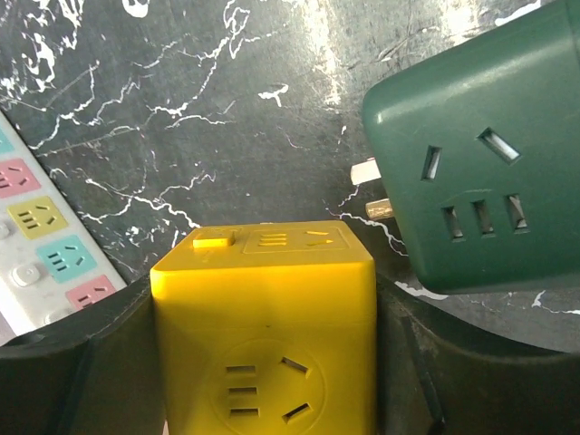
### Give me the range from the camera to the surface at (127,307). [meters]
0.094

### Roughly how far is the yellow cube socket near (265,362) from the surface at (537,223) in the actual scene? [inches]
2.7

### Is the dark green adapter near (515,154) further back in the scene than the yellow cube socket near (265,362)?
no

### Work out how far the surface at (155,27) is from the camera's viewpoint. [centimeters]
19.8

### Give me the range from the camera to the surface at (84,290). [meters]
0.292

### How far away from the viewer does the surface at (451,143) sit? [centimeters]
8.4

